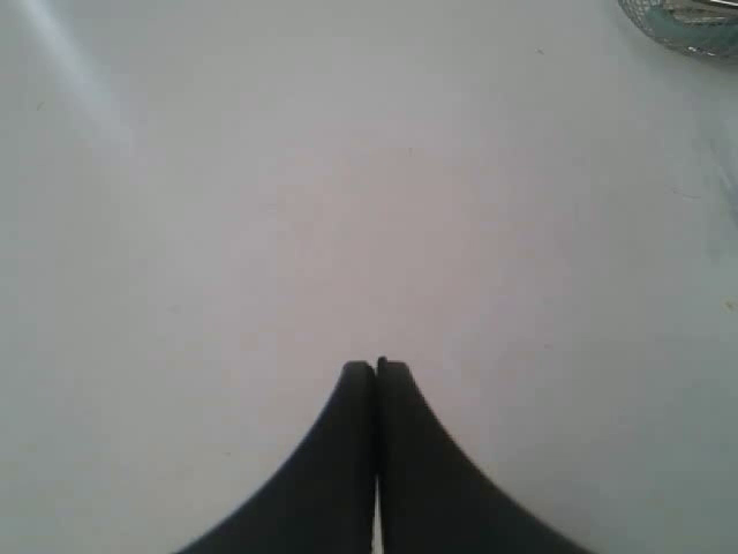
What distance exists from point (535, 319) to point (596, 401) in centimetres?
4.1

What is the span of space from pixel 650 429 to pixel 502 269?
0.09m

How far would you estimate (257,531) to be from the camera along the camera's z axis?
0.205 feet

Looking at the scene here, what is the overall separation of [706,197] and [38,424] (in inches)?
12.65

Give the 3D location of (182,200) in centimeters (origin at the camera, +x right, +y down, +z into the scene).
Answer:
(-10.6, -2.9, 32.6)

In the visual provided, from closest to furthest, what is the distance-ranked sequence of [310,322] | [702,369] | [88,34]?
[702,369], [310,322], [88,34]

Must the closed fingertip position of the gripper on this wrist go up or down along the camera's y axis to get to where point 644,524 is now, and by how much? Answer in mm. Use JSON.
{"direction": "down", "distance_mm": 60}

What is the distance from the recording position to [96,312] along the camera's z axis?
283 millimetres

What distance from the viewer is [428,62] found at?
0.38m

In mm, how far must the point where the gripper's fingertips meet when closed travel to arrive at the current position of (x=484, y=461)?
112

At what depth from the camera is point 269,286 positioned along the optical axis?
278 mm

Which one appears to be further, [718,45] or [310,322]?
[718,45]

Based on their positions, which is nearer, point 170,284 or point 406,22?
point 170,284

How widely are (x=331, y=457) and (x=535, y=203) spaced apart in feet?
0.76

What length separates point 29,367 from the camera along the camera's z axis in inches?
10.53

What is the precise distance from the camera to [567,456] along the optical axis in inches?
8.25

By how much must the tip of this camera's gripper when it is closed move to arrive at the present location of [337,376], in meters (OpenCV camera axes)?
(-0.014, 0.022, 0.123)

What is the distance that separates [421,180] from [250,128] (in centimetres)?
12.2

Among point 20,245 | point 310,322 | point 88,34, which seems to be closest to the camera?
point 310,322

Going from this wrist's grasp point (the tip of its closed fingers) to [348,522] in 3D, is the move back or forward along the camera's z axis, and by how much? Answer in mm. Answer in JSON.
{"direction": "back", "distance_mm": 55}

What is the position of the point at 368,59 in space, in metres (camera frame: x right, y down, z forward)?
(0.001, -0.133, 0.393)

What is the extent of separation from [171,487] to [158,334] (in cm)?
7.4

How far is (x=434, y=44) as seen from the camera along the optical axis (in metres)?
0.39

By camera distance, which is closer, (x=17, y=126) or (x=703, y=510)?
(x=703, y=510)

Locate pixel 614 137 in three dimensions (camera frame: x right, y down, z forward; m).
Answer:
(0.134, -0.061, 0.309)

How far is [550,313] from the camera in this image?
9.73 inches

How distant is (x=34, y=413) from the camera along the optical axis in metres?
0.25
